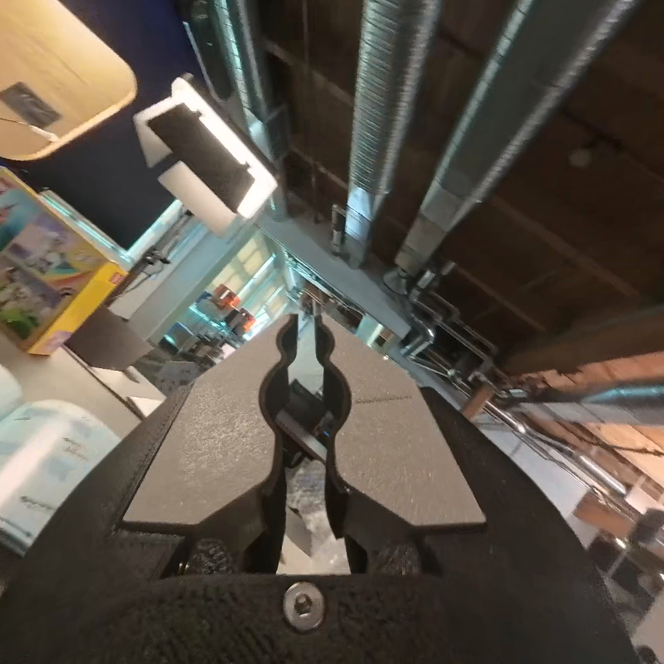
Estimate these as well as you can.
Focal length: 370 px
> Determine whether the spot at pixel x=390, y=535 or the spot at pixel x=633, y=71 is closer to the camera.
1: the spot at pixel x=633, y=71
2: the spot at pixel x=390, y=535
2
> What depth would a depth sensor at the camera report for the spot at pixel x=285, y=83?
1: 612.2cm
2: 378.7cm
2
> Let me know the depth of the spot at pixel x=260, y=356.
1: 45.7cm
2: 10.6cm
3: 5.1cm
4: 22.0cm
2
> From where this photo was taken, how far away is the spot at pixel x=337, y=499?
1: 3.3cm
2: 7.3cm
2
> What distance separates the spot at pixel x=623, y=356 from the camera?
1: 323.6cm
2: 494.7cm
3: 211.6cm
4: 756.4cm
1
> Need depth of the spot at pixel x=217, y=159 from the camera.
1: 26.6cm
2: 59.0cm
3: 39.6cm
2
